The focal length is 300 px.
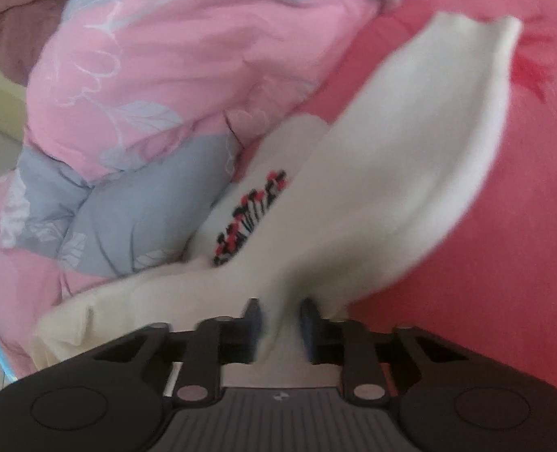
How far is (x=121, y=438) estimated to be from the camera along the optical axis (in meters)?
0.039

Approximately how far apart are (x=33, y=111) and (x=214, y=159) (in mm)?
228

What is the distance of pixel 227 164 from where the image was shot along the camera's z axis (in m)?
0.266

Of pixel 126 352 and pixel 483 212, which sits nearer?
pixel 126 352

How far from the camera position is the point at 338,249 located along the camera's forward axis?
0.129 m

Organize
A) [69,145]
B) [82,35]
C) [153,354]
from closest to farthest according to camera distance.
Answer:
[153,354] < [82,35] < [69,145]

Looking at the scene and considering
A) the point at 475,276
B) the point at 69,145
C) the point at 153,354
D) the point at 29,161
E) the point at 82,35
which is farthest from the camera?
the point at 29,161

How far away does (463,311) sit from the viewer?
4.06 inches

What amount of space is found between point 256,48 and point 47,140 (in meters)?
0.243

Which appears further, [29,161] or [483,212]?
[29,161]

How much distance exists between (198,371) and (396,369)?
0.176ft

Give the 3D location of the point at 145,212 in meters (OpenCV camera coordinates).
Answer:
(-0.118, -0.012, 0.252)

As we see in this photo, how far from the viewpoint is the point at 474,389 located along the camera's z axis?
1.98 inches

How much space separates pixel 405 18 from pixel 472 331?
0.841 feet

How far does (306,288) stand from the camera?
0.413ft

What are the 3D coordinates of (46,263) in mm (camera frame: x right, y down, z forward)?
(-272, 42, 280)

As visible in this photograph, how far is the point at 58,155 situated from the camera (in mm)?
265

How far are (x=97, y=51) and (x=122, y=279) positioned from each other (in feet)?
0.637

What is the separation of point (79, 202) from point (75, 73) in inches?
6.52

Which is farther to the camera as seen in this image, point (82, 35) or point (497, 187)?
point (82, 35)

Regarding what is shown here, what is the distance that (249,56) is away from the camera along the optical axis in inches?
8.13

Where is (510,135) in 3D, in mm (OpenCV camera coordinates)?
(113, -45, 112)

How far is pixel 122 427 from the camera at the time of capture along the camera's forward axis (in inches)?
1.65
